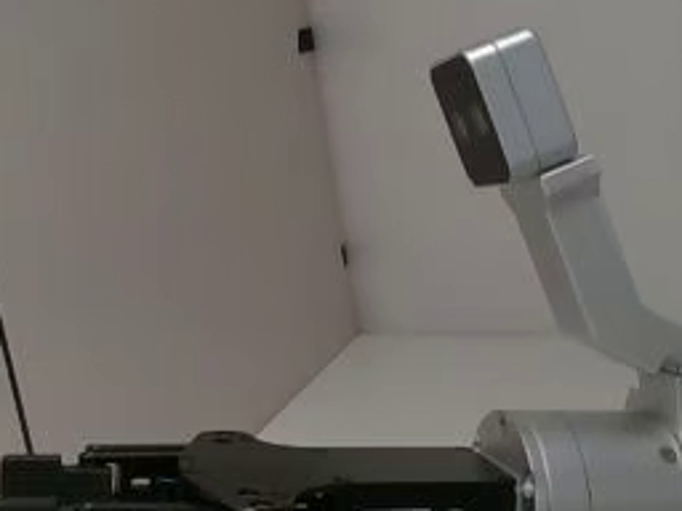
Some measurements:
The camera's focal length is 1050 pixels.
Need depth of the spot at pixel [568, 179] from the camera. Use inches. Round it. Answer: 12
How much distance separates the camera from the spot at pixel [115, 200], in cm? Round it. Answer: 59
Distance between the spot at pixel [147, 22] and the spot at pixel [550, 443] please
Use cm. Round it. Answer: 40
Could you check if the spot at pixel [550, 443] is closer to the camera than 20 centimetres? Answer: No
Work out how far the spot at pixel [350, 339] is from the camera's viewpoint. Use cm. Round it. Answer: 86
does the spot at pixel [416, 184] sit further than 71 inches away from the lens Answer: No
